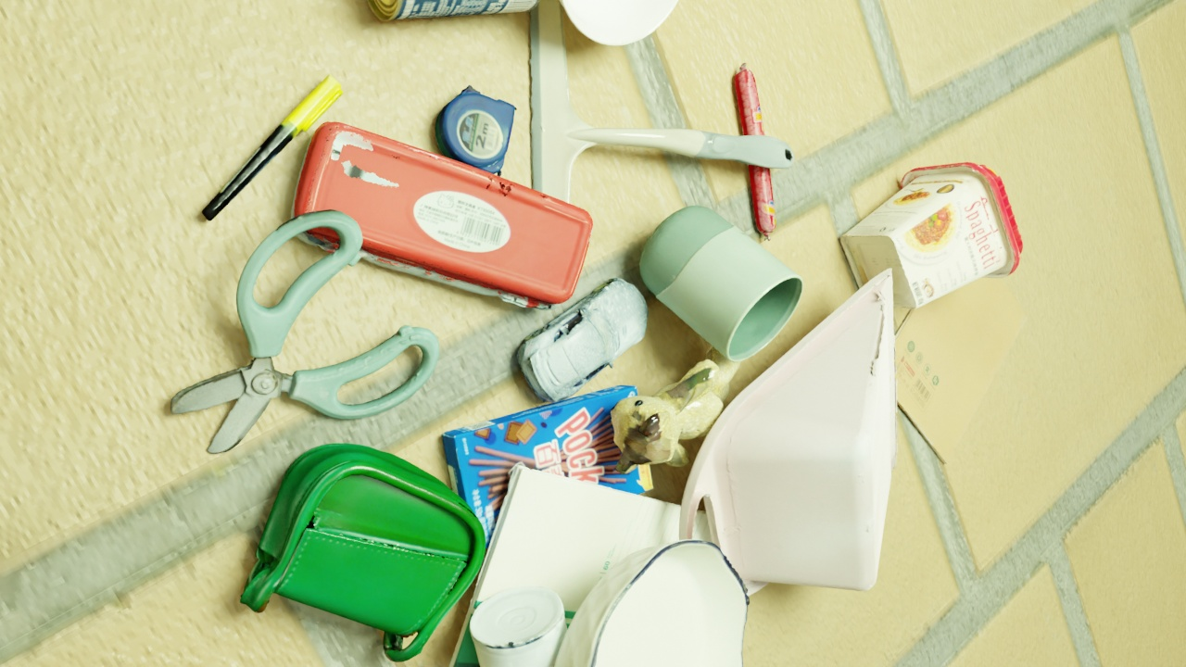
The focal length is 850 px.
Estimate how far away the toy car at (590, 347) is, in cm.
64.9
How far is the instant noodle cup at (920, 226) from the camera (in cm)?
79.8
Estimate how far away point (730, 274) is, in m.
0.63
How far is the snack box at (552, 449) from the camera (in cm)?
63.7
